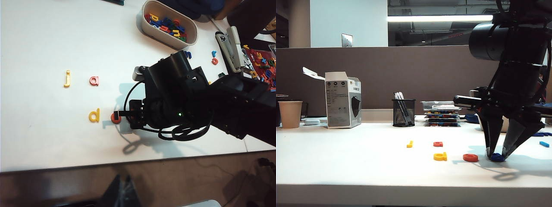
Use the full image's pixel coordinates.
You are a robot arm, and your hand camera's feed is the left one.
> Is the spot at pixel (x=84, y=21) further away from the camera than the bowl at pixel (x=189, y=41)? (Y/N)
N
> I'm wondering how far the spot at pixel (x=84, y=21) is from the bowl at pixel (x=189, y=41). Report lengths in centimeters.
32.2
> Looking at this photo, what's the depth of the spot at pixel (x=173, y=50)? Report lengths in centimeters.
62.2
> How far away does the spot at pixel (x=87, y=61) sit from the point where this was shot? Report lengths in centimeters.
49.1
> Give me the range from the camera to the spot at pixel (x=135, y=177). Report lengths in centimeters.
116.0
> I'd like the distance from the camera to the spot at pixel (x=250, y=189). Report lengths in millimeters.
1447
